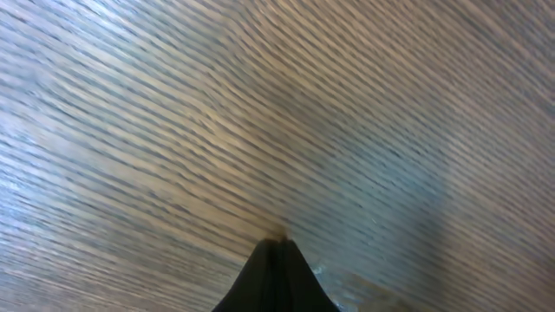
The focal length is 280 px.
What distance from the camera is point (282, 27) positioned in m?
0.08

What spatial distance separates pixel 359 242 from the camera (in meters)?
0.10

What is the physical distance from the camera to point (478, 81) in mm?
95

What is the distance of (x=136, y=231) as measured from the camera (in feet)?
0.29

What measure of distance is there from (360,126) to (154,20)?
0.223ft

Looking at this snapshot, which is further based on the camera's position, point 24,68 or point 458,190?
point 458,190

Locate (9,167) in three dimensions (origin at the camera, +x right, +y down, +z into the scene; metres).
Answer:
(-0.076, 0.003, 0.078)

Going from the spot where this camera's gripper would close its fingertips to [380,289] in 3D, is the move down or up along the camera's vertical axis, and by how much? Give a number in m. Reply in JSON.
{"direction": "down", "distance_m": 0.020}

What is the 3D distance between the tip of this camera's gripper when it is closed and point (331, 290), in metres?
0.03

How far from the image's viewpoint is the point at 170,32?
7.7 centimetres

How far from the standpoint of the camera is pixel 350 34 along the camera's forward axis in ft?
0.28

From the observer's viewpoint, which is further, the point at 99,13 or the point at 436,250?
the point at 436,250

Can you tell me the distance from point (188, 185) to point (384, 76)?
0.07 m

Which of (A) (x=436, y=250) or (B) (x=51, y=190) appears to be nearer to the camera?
(B) (x=51, y=190)

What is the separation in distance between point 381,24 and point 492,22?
1.55 inches

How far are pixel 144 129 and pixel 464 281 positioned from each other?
13.8 cm

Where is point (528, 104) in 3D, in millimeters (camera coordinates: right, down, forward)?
(90, -19, 101)

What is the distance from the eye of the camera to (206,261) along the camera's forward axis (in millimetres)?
96

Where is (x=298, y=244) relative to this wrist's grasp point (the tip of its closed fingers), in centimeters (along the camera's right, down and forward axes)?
(0.8, -0.2, 0.5)

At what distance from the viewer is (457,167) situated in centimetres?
10.3

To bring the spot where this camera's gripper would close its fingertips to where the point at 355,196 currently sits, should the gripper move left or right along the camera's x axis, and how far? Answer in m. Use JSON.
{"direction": "right", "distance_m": 0.028}

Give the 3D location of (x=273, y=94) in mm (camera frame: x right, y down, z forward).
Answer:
(-2, -19, 85)

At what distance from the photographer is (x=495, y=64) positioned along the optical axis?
0.10 metres

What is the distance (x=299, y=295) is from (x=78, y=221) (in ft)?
0.23

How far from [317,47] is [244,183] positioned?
0.05 metres
